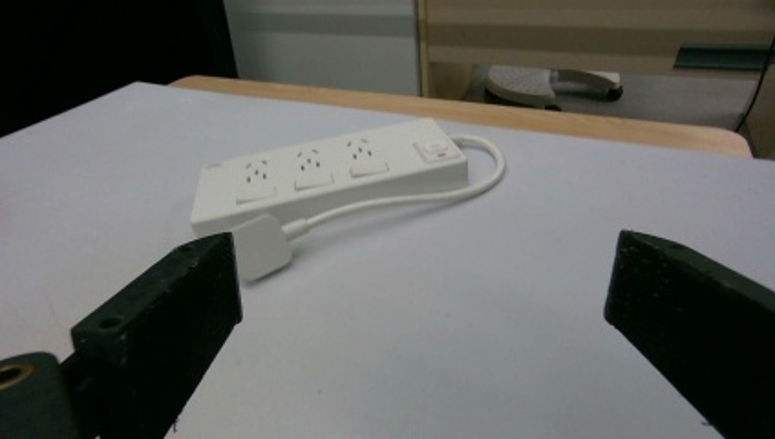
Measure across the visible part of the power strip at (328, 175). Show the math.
Actual size ≈ 20.8 cm
Edges: (194, 202), (458, 150)
Size in the image = √((458 − 194)² + (202 − 150)²) = 269 px
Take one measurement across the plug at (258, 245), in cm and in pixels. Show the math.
Actual size ≈ 3.6 cm
Edges: (247, 221), (270, 271)
Size in the image = √((270 − 247)² + (271 − 221)²) = 55 px
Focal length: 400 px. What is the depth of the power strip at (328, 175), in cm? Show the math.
Distance = focal length × actual size ÷ size in the image = 400 × 20.8 ÷ 269 = 30.9 cm
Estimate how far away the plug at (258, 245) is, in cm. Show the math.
Distance = focal length × actual size ÷ size in the image = 400 × 3.6 ÷ 55 = 26.2 cm
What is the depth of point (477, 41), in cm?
141.0
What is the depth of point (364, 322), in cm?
22.8
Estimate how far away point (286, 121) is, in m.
0.46
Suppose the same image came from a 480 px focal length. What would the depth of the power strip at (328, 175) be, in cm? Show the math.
Distance = focal length × actual size ÷ size in the image = 480 × 20.8 ÷ 269 = 37.1 cm
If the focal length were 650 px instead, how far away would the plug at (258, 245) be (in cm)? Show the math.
Distance = focal length × actual size ÷ size in the image = 650 × 3.6 ÷ 55 = 42.5 cm
